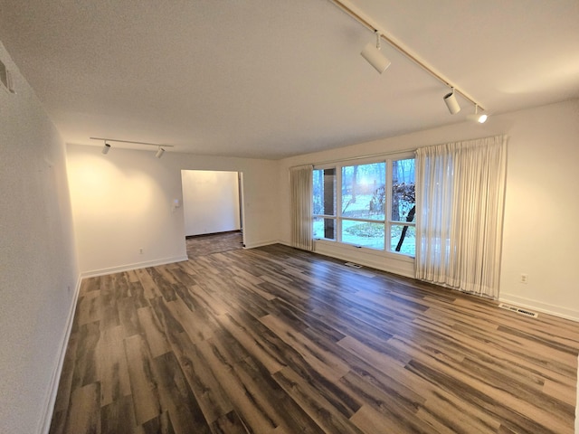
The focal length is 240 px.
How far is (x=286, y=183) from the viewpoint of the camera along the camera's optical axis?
6.69 meters

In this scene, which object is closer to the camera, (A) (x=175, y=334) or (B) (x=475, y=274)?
(A) (x=175, y=334)

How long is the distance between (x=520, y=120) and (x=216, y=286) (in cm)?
479

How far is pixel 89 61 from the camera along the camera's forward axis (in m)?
1.62

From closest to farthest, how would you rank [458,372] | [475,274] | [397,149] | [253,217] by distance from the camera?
[458,372] < [475,274] < [397,149] < [253,217]

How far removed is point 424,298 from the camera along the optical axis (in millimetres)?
3266

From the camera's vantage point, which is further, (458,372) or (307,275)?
(307,275)

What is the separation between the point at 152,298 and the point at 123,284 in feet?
3.40

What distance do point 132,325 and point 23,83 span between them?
2491mm

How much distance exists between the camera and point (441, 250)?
11.9ft

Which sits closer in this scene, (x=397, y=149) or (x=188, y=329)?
(x=188, y=329)

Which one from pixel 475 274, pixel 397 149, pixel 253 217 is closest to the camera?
pixel 475 274

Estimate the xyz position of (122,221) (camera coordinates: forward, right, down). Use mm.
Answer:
(4742, -3362, 100)

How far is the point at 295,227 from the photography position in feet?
20.9

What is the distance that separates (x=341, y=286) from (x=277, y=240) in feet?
11.9

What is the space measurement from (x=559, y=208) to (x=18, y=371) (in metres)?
4.86

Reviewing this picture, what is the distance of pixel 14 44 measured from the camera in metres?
1.41

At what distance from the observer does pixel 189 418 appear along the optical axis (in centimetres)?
161

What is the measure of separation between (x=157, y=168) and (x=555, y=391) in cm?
629

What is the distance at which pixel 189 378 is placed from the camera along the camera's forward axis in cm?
195

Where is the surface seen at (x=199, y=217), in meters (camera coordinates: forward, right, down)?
(8.35, -3.19, 0.02)

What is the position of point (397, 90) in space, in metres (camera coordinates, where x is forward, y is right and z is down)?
(2.21, 1.01, -1.18)

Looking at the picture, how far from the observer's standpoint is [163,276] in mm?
4414
